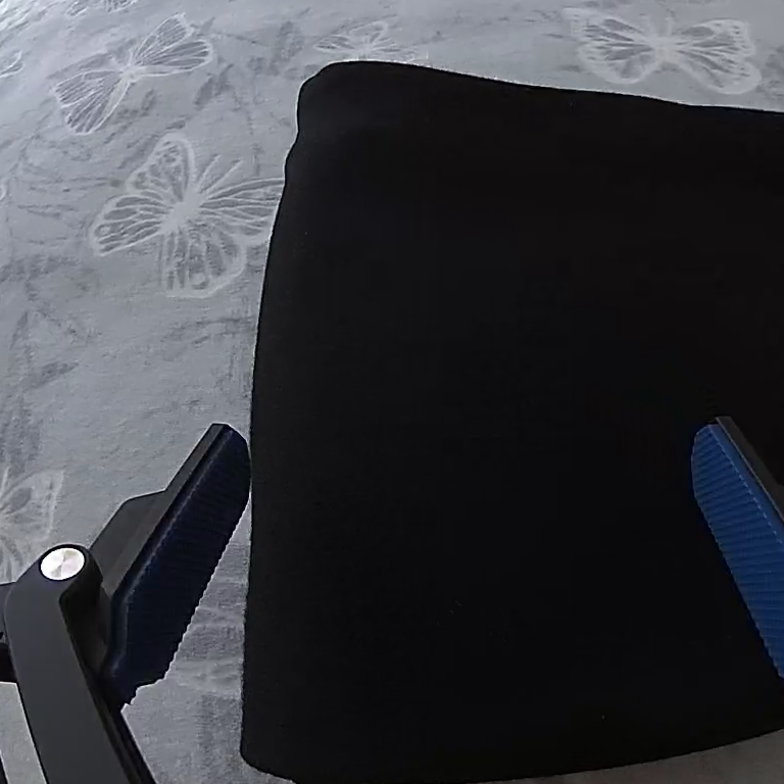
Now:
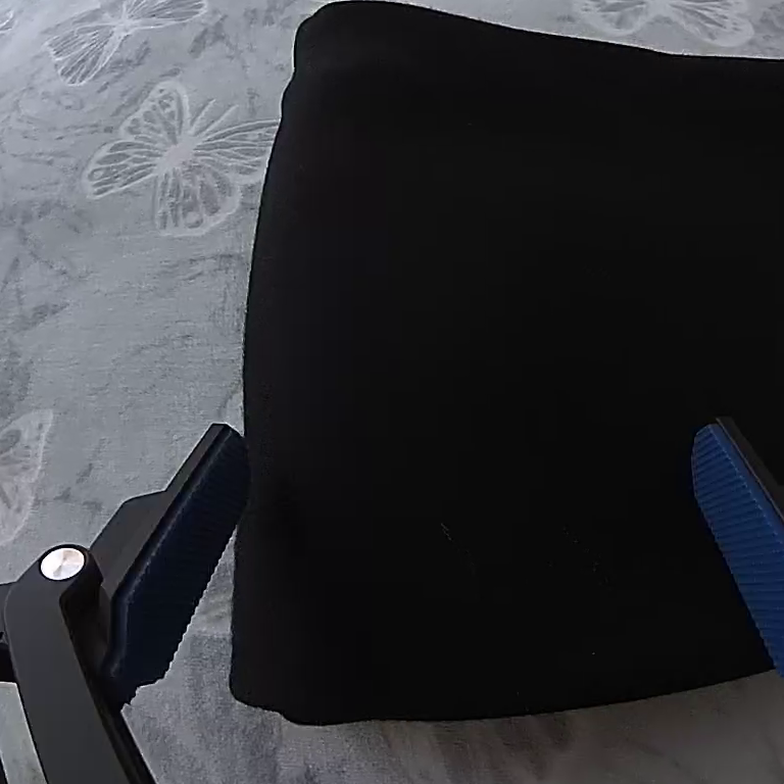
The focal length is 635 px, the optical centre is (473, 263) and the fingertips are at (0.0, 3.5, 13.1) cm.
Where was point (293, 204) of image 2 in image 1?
[298, 266]
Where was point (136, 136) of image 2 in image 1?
[142, 191]
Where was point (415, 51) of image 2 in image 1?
[418, 111]
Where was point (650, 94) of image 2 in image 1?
[651, 148]
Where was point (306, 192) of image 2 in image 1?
[311, 254]
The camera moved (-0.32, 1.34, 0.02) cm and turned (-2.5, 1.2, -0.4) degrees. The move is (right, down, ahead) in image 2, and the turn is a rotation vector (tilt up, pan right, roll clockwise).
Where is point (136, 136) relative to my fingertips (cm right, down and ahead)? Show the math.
Same point in image 1: (142, 191)
Lens distortion: too large to triangulate
Estimated depth ≈ 27.3 cm
Right of the camera ≈ -16.4 cm
Down from the camera ≈ -6.2 cm
Offset = (right, down, depth) − fingertips = (-16.4, -6.2, 27.3) − (0.0, 3.5, 13.1) = (-16.4, -9.7, 14.2) cm
Between the fingers? no
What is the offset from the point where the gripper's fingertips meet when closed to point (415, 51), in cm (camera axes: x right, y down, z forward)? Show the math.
Same point in image 1: (418, 111)
Lens distortion: too large to triangulate
Estimated depth ≈ 19.8 cm
Right of the camera ≈ -1.9 cm
Down from the camera ≈ -6.9 cm
Offset = (right, down, depth) − fingertips = (-1.9, -6.9, 19.8) − (0.0, 3.5, 13.1) = (-1.9, -10.4, 6.7) cm
Between the fingers? no
